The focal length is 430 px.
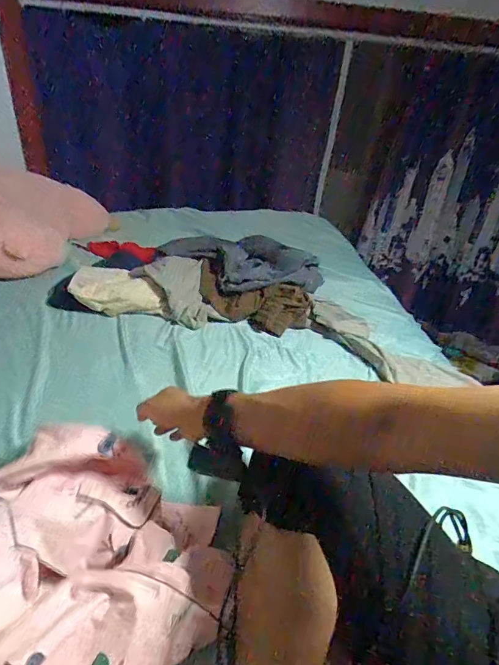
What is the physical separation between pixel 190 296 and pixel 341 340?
369 mm

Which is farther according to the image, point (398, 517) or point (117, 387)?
point (117, 387)

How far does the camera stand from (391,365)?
94.3 centimetres

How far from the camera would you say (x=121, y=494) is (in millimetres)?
539

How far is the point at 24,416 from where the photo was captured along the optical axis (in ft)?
2.331

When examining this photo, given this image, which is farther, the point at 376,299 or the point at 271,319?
the point at 376,299

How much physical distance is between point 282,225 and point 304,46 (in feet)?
3.230

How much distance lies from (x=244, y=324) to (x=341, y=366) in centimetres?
24.6

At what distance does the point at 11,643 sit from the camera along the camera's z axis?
0.403 m

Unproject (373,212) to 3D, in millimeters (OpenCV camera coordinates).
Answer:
(544, -528, 1891)

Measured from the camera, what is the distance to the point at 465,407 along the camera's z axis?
36.4 centimetres

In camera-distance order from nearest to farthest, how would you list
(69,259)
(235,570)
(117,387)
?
(235,570)
(117,387)
(69,259)

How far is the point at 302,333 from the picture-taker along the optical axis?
1011 mm

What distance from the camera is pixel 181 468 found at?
0.650 m

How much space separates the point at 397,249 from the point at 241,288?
145.0 cm

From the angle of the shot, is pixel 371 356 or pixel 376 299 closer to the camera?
pixel 371 356

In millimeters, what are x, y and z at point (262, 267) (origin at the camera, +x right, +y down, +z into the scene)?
(32, -167, 1092)

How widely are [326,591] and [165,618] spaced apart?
0.611 ft

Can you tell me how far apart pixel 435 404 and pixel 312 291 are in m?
0.810

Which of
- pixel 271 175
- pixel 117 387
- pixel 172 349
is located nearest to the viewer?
pixel 117 387

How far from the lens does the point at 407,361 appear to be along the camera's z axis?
0.969 meters

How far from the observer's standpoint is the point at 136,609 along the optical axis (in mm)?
442

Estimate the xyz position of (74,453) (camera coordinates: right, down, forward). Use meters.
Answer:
(-0.223, 0.154, 0.533)
